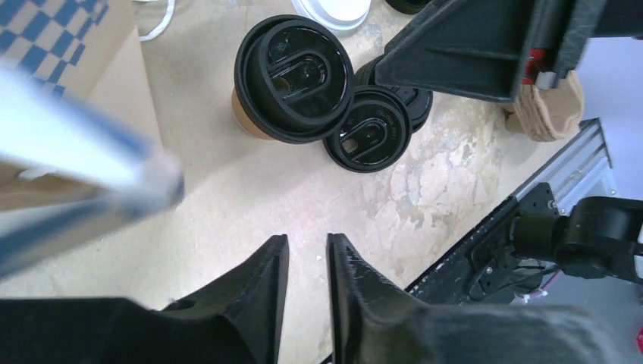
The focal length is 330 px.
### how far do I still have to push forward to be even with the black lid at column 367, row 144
6.4in

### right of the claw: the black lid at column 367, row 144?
Yep

